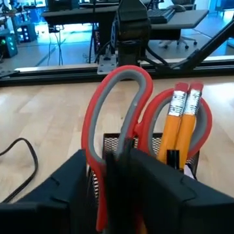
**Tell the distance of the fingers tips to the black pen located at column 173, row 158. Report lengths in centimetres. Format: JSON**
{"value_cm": 3.2}

